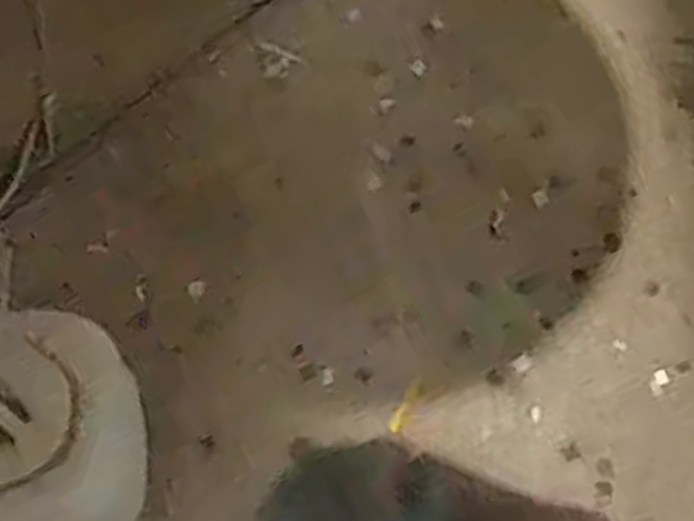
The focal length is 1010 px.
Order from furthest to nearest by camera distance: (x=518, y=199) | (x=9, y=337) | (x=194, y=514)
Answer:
(x=518, y=199)
(x=194, y=514)
(x=9, y=337)

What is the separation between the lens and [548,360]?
1.610 m

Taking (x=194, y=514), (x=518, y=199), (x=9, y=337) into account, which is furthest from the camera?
(x=518, y=199)

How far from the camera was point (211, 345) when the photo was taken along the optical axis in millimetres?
1608

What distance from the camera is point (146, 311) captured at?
161.4 centimetres

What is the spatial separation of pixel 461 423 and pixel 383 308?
22.0 centimetres

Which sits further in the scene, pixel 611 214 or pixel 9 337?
pixel 611 214

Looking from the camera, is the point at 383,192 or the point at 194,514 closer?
the point at 194,514

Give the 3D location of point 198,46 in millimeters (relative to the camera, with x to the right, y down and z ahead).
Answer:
(-271, -390, 1826)

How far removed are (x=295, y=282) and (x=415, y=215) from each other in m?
0.231

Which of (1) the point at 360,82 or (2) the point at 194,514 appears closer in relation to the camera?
(2) the point at 194,514

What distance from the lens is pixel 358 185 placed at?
5.699 feet

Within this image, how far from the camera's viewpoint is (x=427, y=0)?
1.842 m

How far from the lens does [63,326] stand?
1.313 m

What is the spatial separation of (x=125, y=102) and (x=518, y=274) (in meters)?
0.743

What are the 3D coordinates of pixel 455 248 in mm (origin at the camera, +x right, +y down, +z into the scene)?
(176, -20, 1664)

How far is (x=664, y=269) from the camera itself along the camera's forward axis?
5.509 ft

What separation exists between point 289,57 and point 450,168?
36.7cm

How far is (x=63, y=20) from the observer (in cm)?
175.8

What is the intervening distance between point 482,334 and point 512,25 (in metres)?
0.587

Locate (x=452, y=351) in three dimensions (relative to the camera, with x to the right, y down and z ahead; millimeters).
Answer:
(165, 142, 1608)

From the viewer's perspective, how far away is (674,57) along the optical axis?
1.823 m

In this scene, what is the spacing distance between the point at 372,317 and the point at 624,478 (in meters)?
0.451
